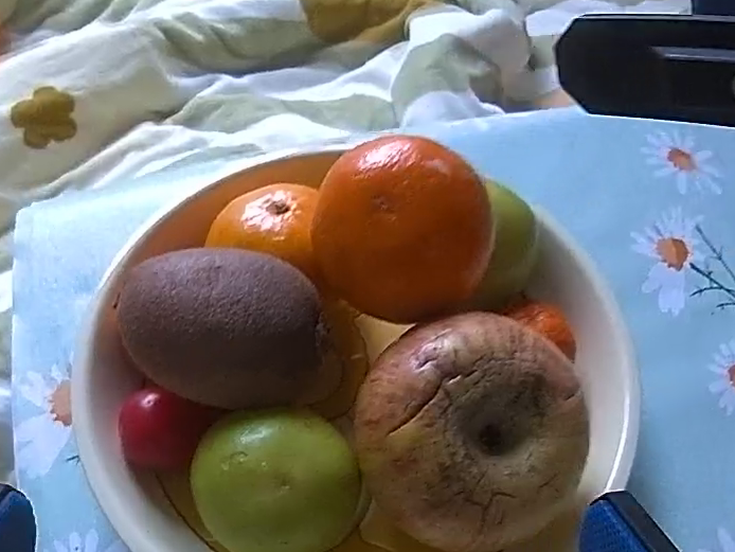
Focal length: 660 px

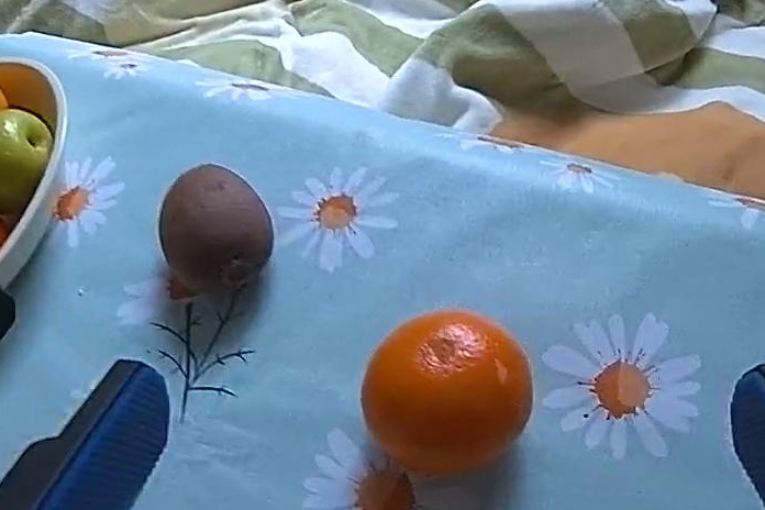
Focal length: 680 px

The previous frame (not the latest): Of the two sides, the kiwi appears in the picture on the left.
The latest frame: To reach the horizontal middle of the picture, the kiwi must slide right.
